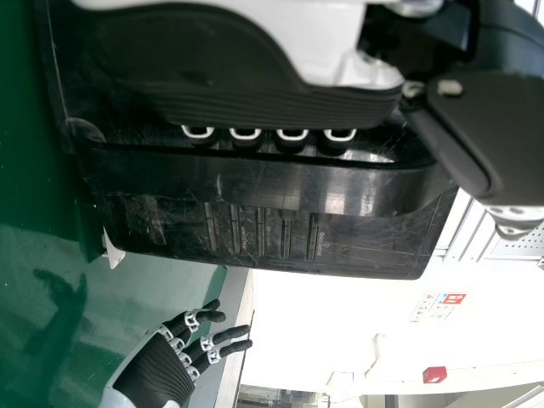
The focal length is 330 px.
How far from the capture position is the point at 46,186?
0.19 meters

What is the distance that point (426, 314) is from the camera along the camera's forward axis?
2.536ft

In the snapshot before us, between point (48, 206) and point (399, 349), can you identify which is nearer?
point (48, 206)

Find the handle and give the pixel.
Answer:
[338,137]

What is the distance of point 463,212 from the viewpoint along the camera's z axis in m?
0.57

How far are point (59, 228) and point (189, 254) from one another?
0.10 meters

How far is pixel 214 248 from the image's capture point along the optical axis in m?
0.23

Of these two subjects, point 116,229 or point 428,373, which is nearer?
point 116,229

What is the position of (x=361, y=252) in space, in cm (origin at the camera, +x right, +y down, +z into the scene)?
(5.5, 3.8, 21.5)

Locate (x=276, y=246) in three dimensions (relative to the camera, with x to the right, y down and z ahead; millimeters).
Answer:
(-2, 35, 223)

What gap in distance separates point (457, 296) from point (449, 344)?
230 mm

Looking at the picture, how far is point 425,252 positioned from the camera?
0.21m

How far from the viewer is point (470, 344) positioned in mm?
819

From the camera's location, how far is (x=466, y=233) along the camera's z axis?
23.22 inches

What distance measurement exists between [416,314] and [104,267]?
752 millimetres

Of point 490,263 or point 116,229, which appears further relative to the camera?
point 490,263

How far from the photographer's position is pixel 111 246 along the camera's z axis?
26.1cm

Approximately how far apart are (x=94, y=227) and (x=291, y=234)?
0.18 metres
